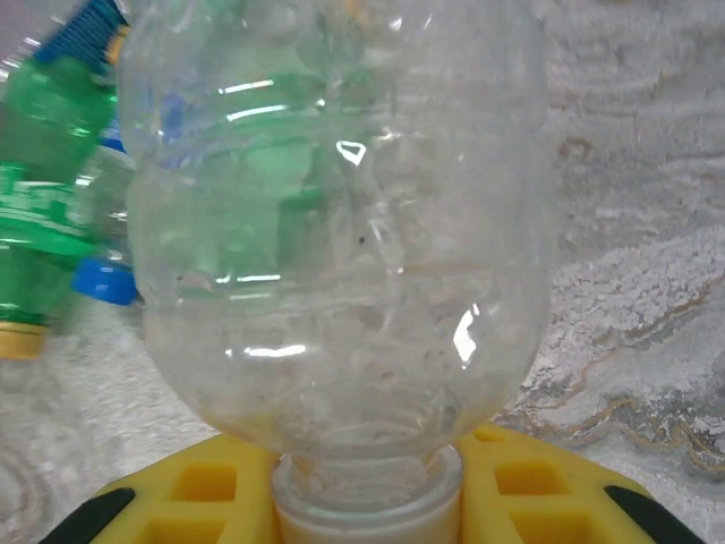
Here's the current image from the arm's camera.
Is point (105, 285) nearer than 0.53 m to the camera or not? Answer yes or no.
Yes
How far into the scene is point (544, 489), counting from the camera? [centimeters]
6.5 cm or so.
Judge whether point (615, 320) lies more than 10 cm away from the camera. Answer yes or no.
Yes
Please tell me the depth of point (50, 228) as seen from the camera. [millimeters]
Looks like 217 mm.
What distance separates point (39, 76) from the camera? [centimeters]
Somewhere near 23.9 cm.
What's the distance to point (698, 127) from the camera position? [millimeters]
Looks like 203 mm.
